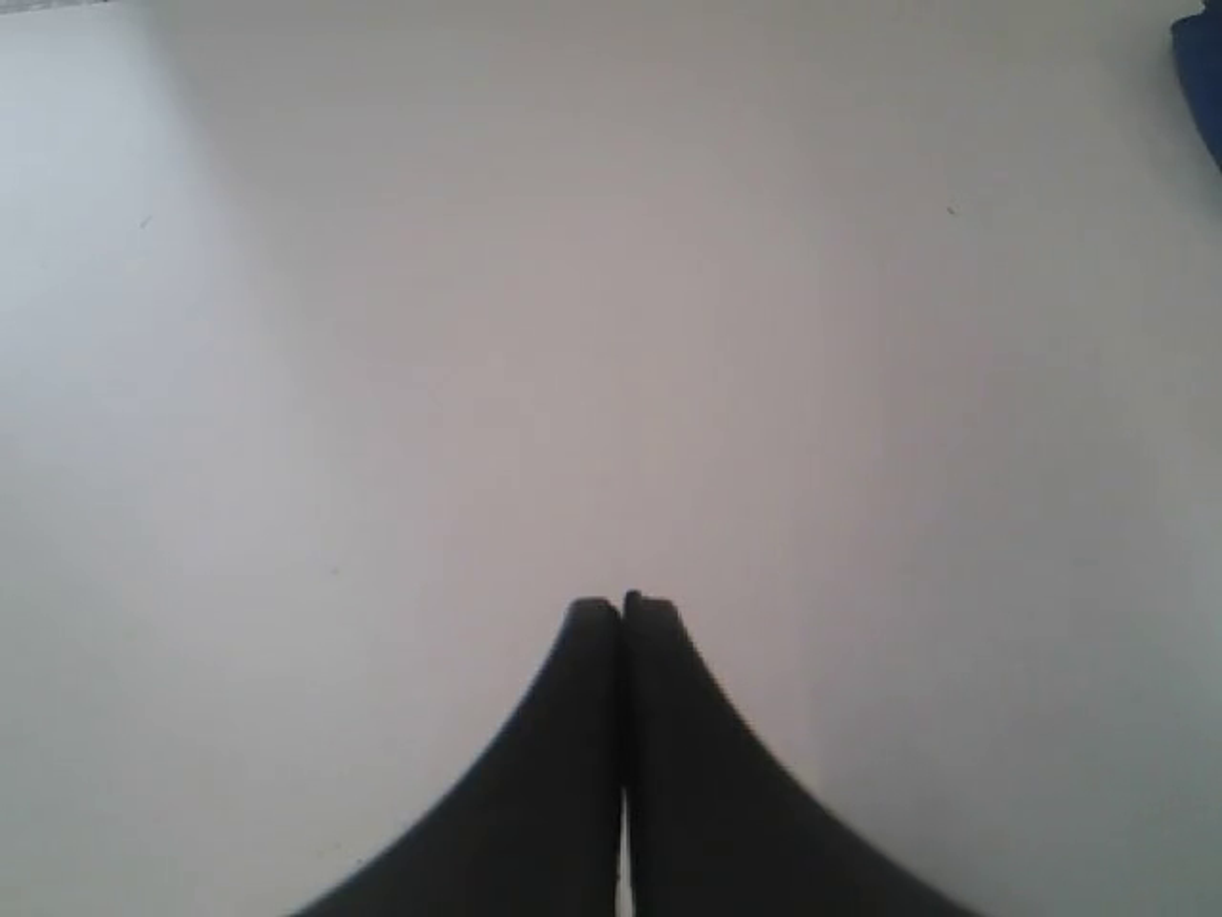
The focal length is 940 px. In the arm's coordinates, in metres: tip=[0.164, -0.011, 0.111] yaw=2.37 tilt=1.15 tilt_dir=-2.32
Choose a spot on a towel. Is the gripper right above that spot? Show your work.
Towel: pixel (1203, 58)
Spot straight below the gripper: below the picture
Error right in the picture ≈ 0.259 m
Error up in the picture ≈ 0.350 m
Picture right, in the arm's axes = (cos(yaw), sin(yaw)) = (cos(2.37), sin(2.37)) = (-0.717, 0.697)
Picture up, in the arm's axes = (-sin(yaw), cos(yaw)) = (-0.697, -0.717)
Move = error right * picture right + error up * picture up = 0.259 * (-0.717, 0.697) + 0.350 * (-0.697, -0.717) = (-0.430, -0.070) m
New position = tip + move = (0.164, -0.011) + (-0.430, -0.070) = (-0.266, -0.081) m
Distance to move = sqrt((-0.430)^2 + (-0.070)^2) = 0.436 m
Lined up (within 0.02 m)? 0.436 >= 0.02, so no
